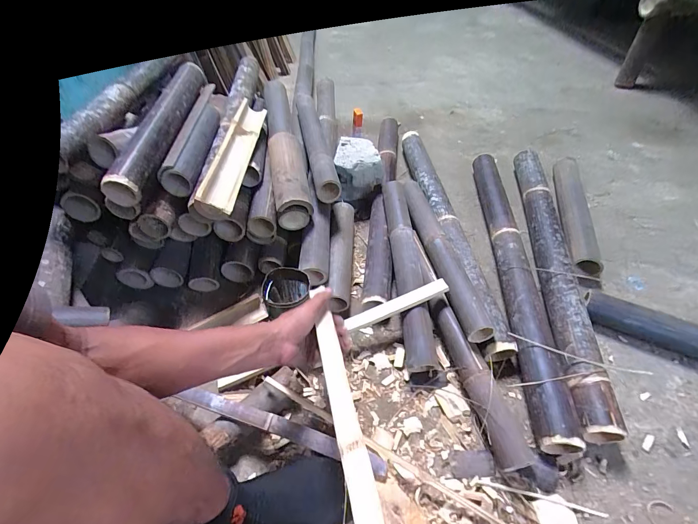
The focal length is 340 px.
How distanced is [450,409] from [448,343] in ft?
0.416

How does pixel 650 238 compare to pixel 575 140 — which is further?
pixel 575 140

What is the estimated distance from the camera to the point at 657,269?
765 millimetres

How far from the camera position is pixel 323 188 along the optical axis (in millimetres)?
835

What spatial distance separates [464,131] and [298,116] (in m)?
0.597

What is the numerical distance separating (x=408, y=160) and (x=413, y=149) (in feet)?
0.180

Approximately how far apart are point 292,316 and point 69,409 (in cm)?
32.7

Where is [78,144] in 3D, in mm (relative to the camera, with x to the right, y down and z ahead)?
(-510, -221, 636)

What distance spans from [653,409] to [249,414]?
27.20 inches

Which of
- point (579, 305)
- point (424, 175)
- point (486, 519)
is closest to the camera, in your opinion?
point (486, 519)

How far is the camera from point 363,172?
941 millimetres

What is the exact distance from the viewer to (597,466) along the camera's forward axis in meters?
0.532

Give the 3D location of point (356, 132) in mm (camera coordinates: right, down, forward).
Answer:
(32, -532, 1382)

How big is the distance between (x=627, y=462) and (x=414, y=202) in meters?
0.630

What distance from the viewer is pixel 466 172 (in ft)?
3.478

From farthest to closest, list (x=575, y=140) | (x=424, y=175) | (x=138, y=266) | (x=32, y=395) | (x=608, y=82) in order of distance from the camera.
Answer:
(x=608, y=82), (x=575, y=140), (x=424, y=175), (x=138, y=266), (x=32, y=395)

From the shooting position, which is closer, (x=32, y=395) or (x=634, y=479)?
(x=32, y=395)

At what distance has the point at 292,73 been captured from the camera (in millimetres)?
1744

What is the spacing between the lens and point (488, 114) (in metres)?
1.306

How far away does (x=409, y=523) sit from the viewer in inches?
18.47

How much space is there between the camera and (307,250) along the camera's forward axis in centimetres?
76.0

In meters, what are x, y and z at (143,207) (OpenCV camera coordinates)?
(-0.391, -0.104, 0.643)

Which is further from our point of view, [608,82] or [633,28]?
[608,82]
